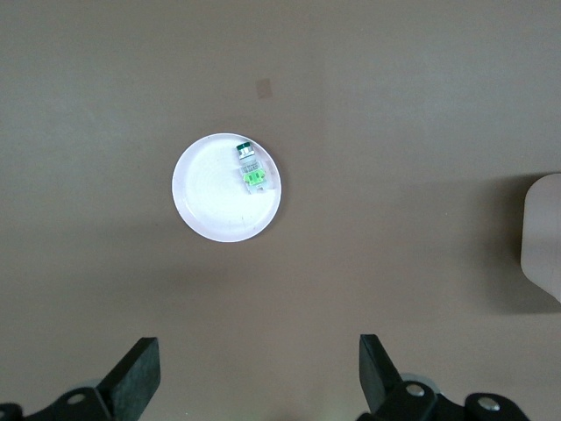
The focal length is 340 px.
Q1. What is the depth separation between pixel (109, 53) and pixel (323, 381), the farther of the two? Report lengths in cm. Round it. Reply in plain English.
A1. Roughly 10 cm farther from the camera.

Q2. What is the depth separation between pixel (68, 407) and pixel (396, 19), the farther of the two? Report lengths in cm. Round it. Reply in plain English.
A2. Roughly 44 cm farther from the camera.

Q3. Give the depth of pixel (530, 199) relative to the camera. Report lengths in cm. Round it. Reply in plain English.
A3. The depth is 57 cm.

